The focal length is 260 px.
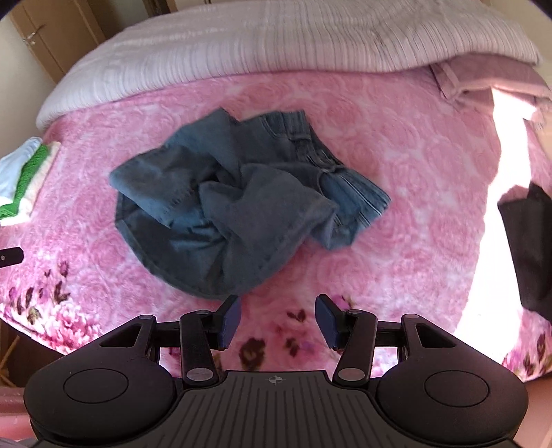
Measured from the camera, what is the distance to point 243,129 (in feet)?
1.771

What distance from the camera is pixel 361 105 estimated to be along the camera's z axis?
1.774ft

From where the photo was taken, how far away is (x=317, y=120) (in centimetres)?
54.1

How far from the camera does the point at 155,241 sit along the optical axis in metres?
0.421

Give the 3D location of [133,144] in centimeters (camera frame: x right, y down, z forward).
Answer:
(-38.0, -26.1, 56.9)

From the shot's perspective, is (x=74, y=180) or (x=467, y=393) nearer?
(x=467, y=393)

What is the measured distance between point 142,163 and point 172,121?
207 millimetres

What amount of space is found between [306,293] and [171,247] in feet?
0.822

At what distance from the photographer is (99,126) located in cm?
62.6

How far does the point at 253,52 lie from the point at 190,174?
0.410 meters

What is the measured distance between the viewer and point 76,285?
43.3 centimetres

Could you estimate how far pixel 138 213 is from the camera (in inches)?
15.79

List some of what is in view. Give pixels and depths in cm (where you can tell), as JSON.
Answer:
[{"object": "pink rose-patterned bedspread", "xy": [414, 165], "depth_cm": 46.6}, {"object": "dark garment", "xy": [528, 241]}]

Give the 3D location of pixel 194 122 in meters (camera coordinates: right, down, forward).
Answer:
(-0.177, -0.255, 0.486)

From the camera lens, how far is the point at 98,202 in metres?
0.509

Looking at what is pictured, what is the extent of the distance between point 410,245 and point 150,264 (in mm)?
451

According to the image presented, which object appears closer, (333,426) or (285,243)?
(333,426)

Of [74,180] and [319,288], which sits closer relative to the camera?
[319,288]
